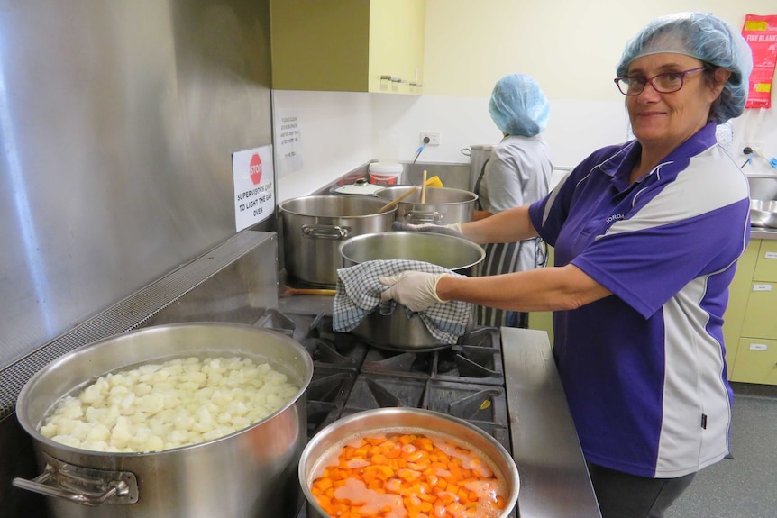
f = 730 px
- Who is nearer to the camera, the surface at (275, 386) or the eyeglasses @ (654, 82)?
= surface at (275, 386)
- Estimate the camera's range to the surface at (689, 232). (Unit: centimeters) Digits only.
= 116
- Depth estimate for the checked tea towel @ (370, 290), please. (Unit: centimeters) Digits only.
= 135
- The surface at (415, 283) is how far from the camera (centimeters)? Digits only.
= 131
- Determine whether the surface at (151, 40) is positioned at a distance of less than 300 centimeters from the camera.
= yes
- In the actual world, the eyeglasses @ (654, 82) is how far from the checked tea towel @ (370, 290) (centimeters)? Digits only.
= 61
